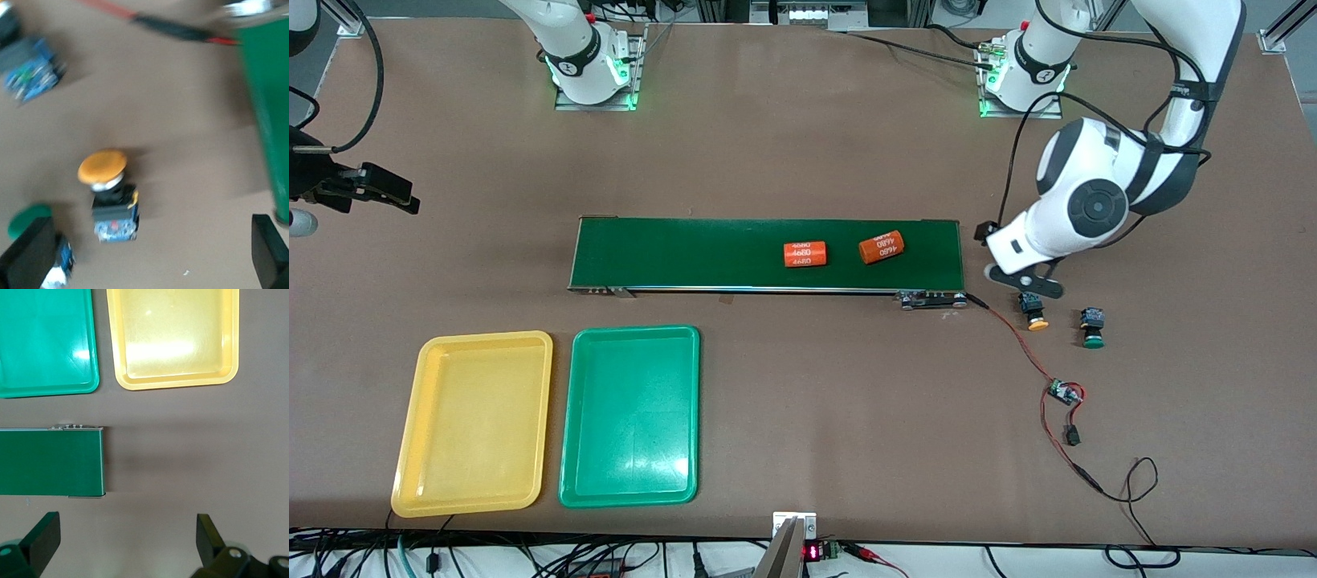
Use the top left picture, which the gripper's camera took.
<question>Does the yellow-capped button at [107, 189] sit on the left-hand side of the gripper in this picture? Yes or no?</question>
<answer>yes</answer>
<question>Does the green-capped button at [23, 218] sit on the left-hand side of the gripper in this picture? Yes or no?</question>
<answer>yes</answer>
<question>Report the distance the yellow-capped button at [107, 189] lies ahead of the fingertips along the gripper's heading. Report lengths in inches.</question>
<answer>4.3 in</answer>
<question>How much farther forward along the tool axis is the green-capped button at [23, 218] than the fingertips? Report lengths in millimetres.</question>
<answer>128 mm</answer>
